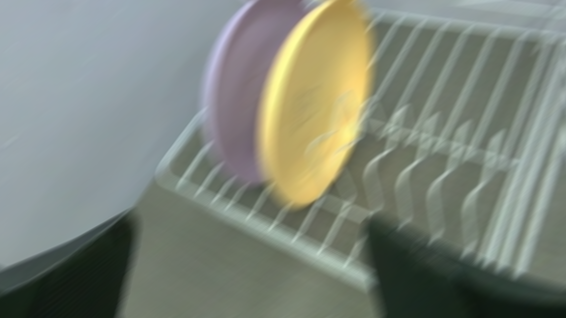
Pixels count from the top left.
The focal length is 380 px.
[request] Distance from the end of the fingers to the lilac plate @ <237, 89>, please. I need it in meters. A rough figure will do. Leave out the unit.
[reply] 0.24
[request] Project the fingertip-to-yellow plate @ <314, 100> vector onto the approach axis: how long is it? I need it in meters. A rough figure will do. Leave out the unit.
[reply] 0.22
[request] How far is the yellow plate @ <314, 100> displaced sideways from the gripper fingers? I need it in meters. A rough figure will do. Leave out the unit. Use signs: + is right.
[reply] 0.06
